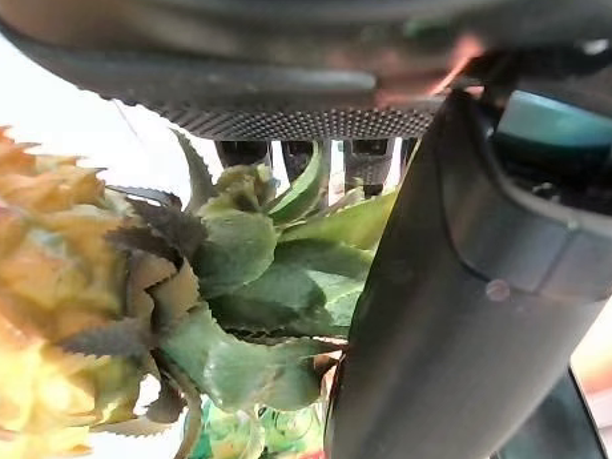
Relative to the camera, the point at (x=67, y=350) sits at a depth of 8 centimeters.
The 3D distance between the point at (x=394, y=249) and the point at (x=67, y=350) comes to 6 centimeters.
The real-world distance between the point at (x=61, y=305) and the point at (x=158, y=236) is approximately 2 centimeters.
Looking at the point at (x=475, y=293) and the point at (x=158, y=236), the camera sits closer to the point at (x=475, y=293).
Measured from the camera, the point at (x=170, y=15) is 5 centimeters away.
